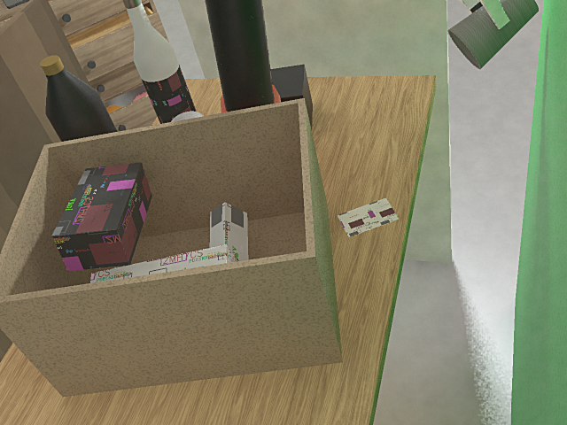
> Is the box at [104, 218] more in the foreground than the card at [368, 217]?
yes
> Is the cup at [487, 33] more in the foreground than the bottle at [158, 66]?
yes
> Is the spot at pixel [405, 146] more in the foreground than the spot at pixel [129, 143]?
no
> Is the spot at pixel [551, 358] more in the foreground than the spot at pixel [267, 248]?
yes
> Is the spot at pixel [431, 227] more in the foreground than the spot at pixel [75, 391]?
no
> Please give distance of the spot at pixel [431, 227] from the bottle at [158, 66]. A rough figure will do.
approximately 37 inches
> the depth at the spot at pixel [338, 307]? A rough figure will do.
approximately 35 inches
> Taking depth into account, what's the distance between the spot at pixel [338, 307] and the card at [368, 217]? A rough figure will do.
approximately 7 inches
